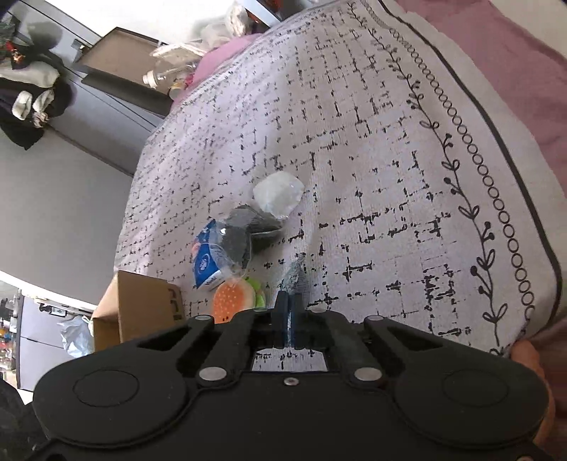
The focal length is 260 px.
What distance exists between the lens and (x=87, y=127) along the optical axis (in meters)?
1.111

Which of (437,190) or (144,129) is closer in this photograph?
(437,190)

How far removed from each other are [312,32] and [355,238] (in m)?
0.385

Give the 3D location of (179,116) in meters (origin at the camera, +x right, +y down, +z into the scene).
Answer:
(-0.279, -0.291, 0.570)

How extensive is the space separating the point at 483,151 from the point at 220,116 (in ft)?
1.372

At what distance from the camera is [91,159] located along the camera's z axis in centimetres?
128.4

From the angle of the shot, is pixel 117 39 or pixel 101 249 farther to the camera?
pixel 101 249

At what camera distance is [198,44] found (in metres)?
0.632

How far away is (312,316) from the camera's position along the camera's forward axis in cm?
10.2

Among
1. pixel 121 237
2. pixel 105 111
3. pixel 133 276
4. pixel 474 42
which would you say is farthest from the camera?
pixel 105 111

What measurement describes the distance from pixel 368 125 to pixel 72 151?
5.753 ft

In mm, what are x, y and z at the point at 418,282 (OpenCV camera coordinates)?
(89, 34, 169)

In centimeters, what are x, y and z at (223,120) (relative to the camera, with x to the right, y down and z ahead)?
(-11.8, -19.6, 41.9)

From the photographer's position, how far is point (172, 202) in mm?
433

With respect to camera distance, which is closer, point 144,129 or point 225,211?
point 225,211

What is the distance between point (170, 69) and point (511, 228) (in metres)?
0.989

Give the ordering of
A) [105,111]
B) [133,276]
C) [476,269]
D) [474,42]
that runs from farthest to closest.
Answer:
[105,111] > [133,276] > [474,42] > [476,269]

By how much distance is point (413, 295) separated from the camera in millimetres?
168

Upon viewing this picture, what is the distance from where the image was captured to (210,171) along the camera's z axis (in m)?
0.372

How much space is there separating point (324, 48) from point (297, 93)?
0.105 m

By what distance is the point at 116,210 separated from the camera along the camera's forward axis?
139.5 cm

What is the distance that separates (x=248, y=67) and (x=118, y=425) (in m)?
0.555

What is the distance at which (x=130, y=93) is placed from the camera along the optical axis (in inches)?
26.64
